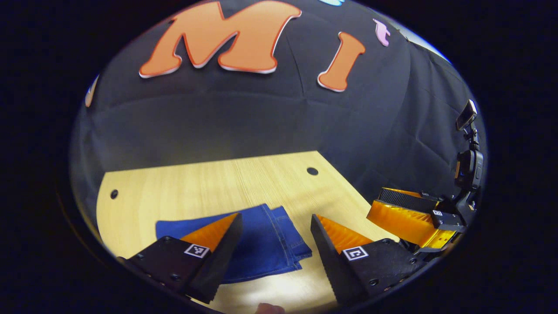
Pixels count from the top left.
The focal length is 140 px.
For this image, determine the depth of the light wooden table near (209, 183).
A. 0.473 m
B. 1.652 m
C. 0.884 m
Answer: A
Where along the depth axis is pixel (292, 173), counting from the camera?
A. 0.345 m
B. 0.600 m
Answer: B
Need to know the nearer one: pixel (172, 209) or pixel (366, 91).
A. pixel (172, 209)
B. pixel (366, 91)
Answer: A
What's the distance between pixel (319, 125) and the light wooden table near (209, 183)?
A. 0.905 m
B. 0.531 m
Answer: B
